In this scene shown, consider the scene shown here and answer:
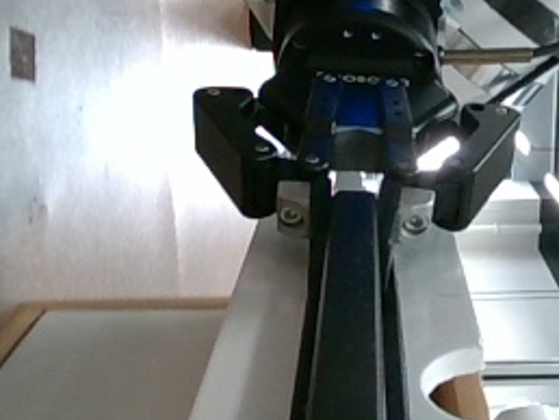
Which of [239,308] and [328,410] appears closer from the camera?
[328,410]

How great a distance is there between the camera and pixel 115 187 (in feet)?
1.85

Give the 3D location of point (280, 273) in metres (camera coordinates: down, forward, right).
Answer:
(0.020, 0.274, 0.001)

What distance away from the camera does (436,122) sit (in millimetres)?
307

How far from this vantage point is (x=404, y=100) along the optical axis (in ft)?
0.93

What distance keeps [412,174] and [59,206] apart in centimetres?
25.5

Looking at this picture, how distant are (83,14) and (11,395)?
0.789ft

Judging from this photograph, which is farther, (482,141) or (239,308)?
(482,141)

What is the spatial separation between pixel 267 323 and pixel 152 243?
0.42 m

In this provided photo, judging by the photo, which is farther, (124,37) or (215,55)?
(215,55)

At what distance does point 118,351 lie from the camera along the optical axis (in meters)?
0.37

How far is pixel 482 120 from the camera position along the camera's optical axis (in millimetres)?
312

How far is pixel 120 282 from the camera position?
57.7 centimetres

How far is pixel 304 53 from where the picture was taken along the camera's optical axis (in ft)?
1.00

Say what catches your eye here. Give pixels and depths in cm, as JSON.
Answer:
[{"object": "black bar", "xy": [343, 366], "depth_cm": 16.8}]

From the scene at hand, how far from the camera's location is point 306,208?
10.84 inches

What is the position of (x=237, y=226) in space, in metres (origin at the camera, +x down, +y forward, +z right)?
(0.019, 1.053, -0.048)

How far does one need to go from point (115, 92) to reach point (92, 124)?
0.05 m
